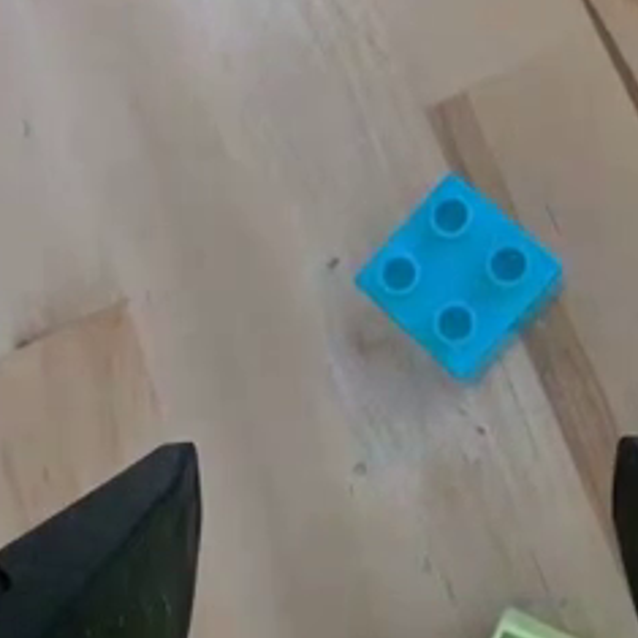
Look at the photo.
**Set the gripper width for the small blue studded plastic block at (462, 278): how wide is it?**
3.2 cm.

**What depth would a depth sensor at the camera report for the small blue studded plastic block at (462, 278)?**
18.4 cm.

